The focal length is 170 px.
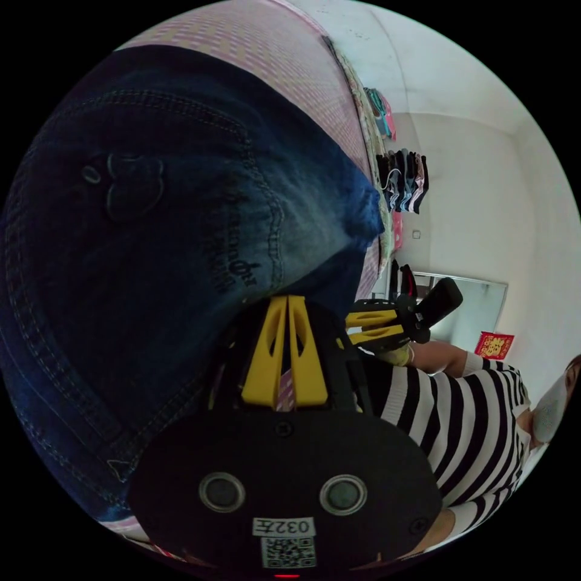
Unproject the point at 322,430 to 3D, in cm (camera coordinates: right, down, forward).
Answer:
(0.9, 4.3, 4.5)

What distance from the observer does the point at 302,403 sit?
0.197 ft

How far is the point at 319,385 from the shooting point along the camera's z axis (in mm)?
66

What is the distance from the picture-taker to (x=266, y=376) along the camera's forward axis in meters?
0.07

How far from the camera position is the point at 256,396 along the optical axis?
61mm

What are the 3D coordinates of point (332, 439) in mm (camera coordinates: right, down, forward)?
(12, 45, 42)

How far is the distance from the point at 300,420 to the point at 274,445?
0.01m

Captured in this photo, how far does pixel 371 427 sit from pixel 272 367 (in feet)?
0.16

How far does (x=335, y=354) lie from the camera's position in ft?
0.26

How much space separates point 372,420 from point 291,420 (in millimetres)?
28

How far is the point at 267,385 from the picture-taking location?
0.07 meters

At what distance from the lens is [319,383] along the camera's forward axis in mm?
67

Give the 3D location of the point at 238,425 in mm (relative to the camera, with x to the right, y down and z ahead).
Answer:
(-18, 42, 45)

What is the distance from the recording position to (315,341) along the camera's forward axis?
0.284 ft

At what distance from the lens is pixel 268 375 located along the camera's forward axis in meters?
0.07
